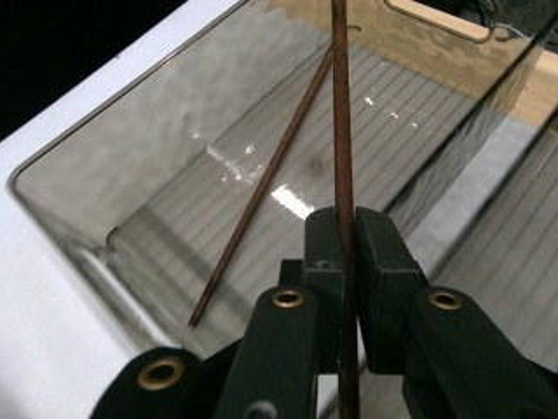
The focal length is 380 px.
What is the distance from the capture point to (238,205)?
0.815 ft

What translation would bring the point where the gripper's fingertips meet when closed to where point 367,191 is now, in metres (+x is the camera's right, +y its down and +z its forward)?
(0.038, -0.018, 0.123)

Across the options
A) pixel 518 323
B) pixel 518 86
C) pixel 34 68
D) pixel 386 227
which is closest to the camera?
pixel 386 227

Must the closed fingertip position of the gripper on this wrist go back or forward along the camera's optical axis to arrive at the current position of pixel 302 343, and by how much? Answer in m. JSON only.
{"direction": "back", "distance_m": 0.055}

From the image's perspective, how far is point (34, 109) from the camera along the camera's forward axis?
37.4cm

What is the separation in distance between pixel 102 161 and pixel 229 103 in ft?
0.303

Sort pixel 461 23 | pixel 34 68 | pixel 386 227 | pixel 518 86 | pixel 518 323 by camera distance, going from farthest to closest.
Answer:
pixel 34 68
pixel 461 23
pixel 518 86
pixel 518 323
pixel 386 227

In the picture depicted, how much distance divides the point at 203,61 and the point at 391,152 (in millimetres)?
131

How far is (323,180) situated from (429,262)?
0.083m

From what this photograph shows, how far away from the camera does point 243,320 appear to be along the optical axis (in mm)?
213

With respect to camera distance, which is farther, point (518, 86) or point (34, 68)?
point (34, 68)

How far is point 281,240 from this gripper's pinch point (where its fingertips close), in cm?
12.1

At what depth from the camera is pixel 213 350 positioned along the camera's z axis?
8.20 inches

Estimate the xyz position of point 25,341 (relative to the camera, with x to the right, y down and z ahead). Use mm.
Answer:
(-150, 78, 235)

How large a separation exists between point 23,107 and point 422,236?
1.245 ft

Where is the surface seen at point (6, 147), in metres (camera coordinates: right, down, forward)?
(-0.216, -0.049, 0.316)

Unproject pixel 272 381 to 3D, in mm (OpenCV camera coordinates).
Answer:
(-1, 22, 49)

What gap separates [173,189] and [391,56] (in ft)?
0.619

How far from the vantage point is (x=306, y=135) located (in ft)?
0.864

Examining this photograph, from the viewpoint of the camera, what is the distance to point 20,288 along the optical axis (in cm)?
25.3

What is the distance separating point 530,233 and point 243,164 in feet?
0.596

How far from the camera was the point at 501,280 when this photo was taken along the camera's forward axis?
19.4 centimetres

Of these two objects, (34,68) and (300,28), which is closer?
(300,28)

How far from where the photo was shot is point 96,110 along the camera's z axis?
0.674 feet

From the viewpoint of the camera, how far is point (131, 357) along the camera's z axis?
21.7 centimetres

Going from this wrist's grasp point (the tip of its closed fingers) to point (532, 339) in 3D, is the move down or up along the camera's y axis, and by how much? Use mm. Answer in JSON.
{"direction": "down", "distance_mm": 58}

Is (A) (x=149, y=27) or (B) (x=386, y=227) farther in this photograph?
(A) (x=149, y=27)
